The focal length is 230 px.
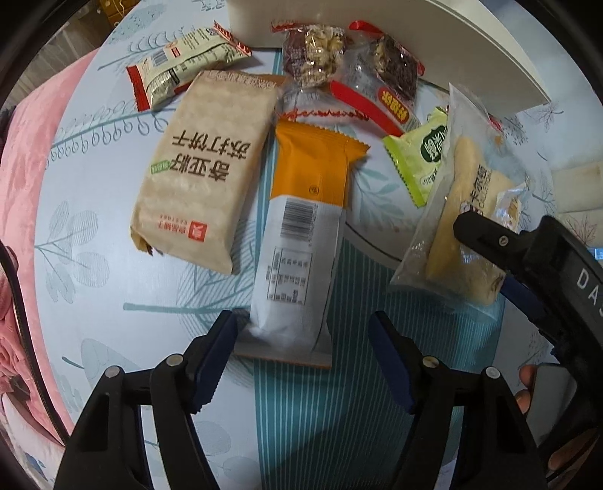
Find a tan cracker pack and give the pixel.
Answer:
(203,169)

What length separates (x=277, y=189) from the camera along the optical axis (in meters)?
0.108

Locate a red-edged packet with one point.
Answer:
(181, 63)

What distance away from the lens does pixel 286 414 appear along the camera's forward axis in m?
0.120

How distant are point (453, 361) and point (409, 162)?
0.492ft

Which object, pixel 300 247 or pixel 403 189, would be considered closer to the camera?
pixel 300 247

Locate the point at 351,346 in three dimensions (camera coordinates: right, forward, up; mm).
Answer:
(30, 126, -53)

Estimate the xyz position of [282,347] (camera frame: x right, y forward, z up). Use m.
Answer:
(-0.009, 0.105, -0.044)

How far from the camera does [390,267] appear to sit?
129mm

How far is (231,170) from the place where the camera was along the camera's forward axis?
0.337ft

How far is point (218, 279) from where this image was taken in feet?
0.381

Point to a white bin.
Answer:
(339,22)

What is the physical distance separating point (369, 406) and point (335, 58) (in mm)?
226

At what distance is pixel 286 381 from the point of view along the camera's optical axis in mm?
120

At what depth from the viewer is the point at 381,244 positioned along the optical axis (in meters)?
0.129

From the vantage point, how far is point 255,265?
118mm

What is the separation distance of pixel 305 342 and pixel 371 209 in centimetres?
8.2

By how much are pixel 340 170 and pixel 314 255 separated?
0.148 feet

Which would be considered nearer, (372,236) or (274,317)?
(274,317)

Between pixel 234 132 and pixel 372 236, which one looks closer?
pixel 234 132

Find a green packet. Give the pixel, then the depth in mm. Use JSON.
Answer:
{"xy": [421, 158], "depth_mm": 119}

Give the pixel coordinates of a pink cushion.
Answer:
(22, 158)
